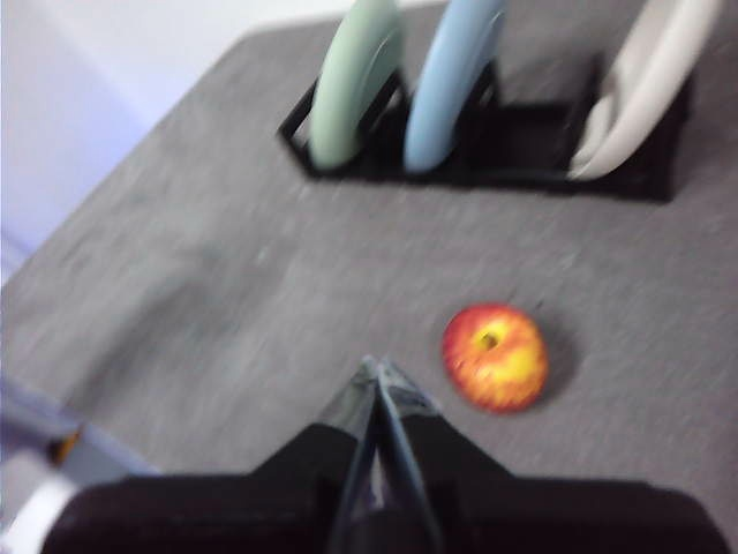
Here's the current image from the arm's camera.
What's the camera depth reading for pixel column 221, row 459? Roughly is fine. Say it as you would aloud.
Eighteen inches.

depth of pixel column 629, row 44
Roughly is fine. Say it as you would aloud.
Eighteen inches.

Between pixel column 200, row 249 and pixel column 251, row 36, what's closest to the camera?
Pixel column 200, row 249.

Which is further into the scene, pixel column 291, row 332 or pixel column 300, row 53?
Pixel column 300, row 53.

I want to know how far pixel column 258, row 369 is from the camera. Roughly is fine. Say it as you would aloud.
Nineteen inches.

